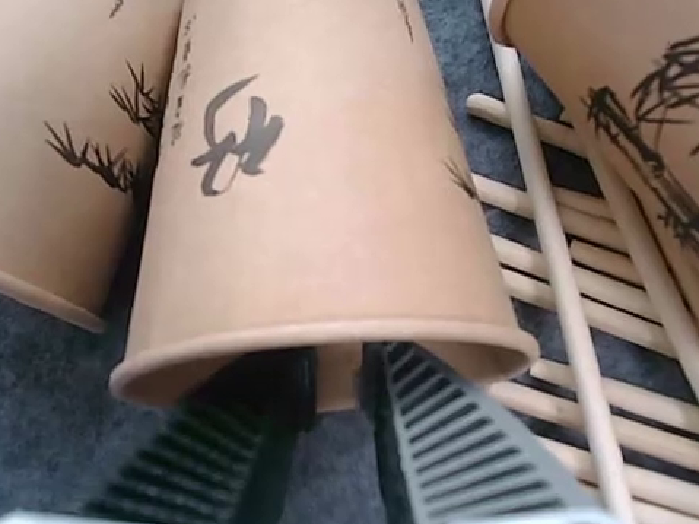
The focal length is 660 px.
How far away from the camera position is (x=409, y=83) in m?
0.115

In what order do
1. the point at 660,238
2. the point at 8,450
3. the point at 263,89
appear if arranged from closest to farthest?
1. the point at 263,89
2. the point at 660,238
3. the point at 8,450

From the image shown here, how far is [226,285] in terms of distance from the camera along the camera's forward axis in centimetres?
9.1

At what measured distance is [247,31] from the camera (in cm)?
11.5

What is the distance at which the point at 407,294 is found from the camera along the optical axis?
0.293ft

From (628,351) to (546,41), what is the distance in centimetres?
7.0

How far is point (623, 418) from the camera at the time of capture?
0.143 m

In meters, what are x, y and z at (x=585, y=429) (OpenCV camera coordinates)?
(0.049, 0.034, 0.138)

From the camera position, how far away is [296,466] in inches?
6.02

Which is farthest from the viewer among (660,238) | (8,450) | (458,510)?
(8,450)

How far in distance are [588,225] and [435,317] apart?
77 millimetres

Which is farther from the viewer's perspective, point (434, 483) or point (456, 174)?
point (456, 174)

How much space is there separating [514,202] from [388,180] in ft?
0.206

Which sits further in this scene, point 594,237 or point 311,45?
point 594,237

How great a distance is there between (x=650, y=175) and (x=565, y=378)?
50 millimetres

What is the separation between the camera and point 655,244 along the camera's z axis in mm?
145

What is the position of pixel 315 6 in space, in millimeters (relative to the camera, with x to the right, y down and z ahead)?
(-6, -45, 115)

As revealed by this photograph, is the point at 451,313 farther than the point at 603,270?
No

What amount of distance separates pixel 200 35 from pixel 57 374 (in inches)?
3.82

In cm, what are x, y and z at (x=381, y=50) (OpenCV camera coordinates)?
(0.6, -3.7, 11.5)

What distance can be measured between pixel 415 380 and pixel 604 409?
0.172ft

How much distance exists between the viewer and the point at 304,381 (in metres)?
0.112

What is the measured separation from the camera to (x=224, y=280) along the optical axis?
0.300 feet
